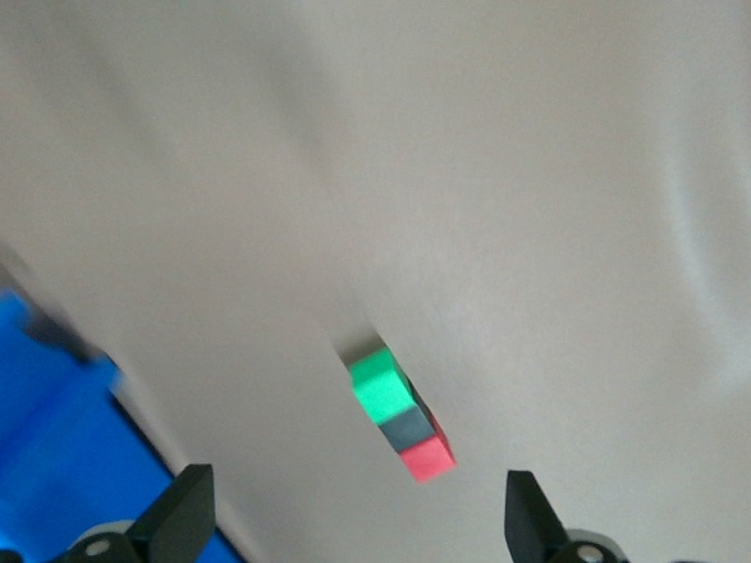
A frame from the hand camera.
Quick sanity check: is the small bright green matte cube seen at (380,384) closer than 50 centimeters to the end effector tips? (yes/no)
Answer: yes
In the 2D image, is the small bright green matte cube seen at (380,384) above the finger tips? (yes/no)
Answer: yes
